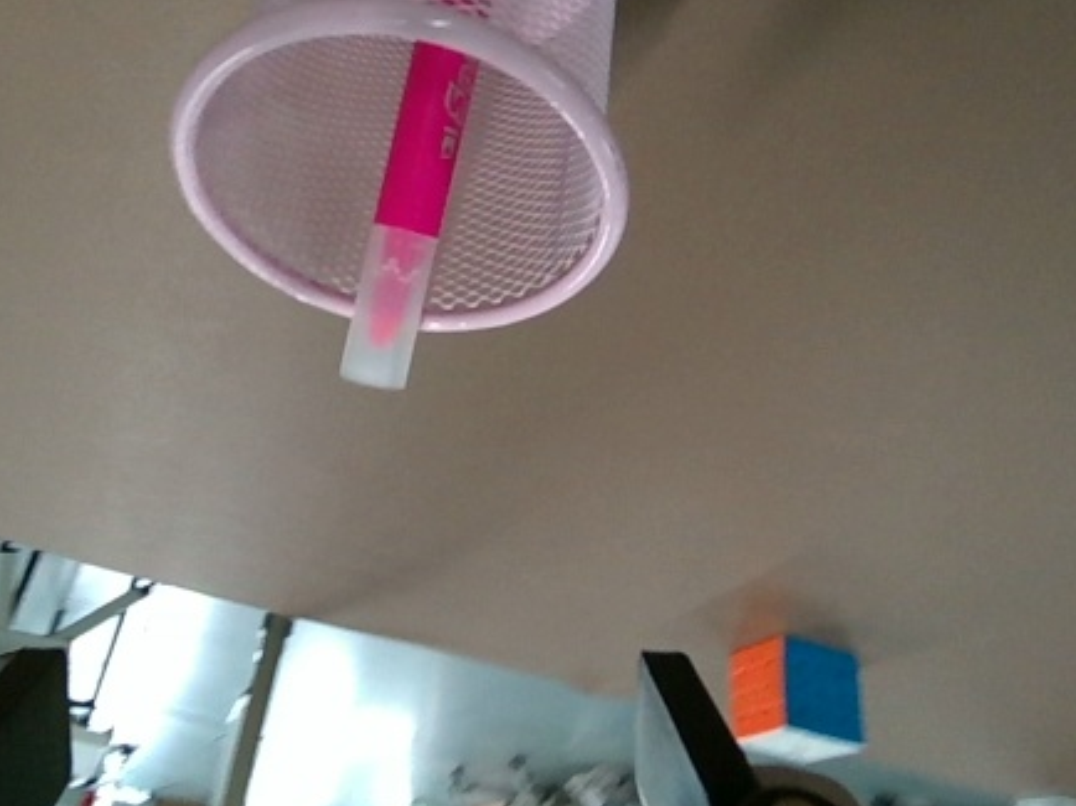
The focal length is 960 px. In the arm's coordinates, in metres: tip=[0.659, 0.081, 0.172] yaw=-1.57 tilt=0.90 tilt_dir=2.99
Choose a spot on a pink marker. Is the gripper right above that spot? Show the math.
Pink marker: at (432, 132)
Where the gripper would land: (435, 284)
Error right in the picture: about -0.005 m
Error up in the picture: about 0.021 m
Picture right, in the arm's axes = (cos(yaw), sin(yaw)) = (cos(-1.57), sin(-1.57)) = (0.001, -1.000)
Picture up, in the arm's axes = (-sin(yaw), cos(yaw)) = (1.000, 0.001)
Move = error right * picture right + error up * picture up = -0.005 * (0.001, -1.000) + 0.021 * (1.000, 0.001) = (0.021, 0.005) m
Target = tip + move = (0.659, 0.081) + (0.021, 0.005) = (0.680, 0.086) m
Distance to move = sqrt(0.021^2 + 0.005^2) = 0.022 m
Lined up (within 0.02 m)? 0.022 >= 0.02, so no
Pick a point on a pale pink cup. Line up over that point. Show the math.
Pale pink cup: at (521, 1)
Where the gripper would land: (435, 284)
Error right in the picture: about 0.012 m
Error up in the picture: about 0.065 m
Picture right, in the arm's axes = (cos(yaw), sin(yaw)) = (cos(-1.57), sin(-1.57)) = (0.001, -1.000)
Picture up, in the arm's axes = (-sin(yaw), cos(yaw)) = (1.000, 0.001)
Move = error right * picture right + error up * picture up = 0.012 * (0.001, -1.000) + 0.065 * (1.000, 0.001) = (0.065, -0.012) m
Target = tip + move = (0.659, 0.081) + (0.065, -0.012) = (0.724, 0.069) m
Distance to move = sqrt(0.065^2 + (-0.012)^2) = 0.066 m
Lined up before the move (within 0.02 m)? 0.066 >= 0.02, so no
